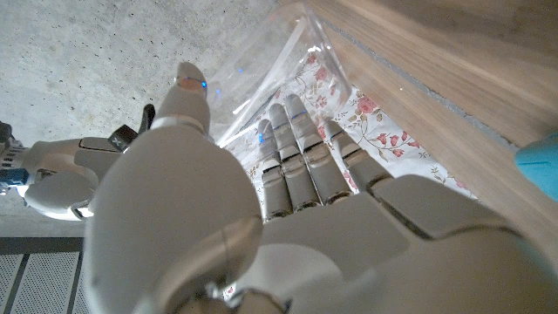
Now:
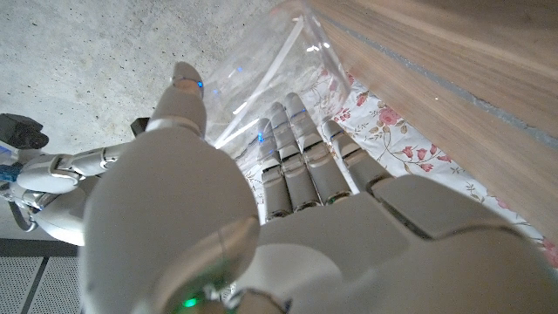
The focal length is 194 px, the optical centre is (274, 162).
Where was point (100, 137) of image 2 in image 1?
[77, 129]
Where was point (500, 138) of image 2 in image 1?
[450, 125]
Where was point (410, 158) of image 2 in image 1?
[384, 144]
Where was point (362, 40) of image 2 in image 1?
[337, 32]
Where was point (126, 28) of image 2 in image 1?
[99, 13]
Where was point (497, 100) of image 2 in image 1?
[443, 92]
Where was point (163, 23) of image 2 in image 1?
[139, 8]
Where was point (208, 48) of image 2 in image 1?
[188, 36]
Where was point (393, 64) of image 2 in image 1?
[364, 55]
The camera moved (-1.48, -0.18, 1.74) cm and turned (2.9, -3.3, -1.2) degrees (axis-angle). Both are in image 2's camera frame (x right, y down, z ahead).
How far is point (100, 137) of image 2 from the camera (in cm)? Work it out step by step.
Match in image 1: (77, 129)
Lens distortion: small
Corrected for the turn = (77, 129) rotated by (-2.9, 3.3, 1.2) degrees = (100, 137)
Shift in x = 100 - 100 = 0 px, too small to triangulate
Depth by eye: about 72.1 cm
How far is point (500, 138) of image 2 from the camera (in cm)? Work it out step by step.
Match in image 1: (450, 125)
Lens distortion: small
Corrected for the turn = (450, 125) rotated by (-2.9, 3.3, 1.2) degrees = (471, 137)
Shift in x = 471 - 500 = -29 px
Pixels from centre = 471 - 274 = 197 px
Depth = (focal length * move right - pixels from centre * move ahead) / shift = (194 * (-1.48) - 197 * 1.74) / (-29) = (-287.12 - 342.78) / (-29) = -629.9 / (-29) = 21.7 cm
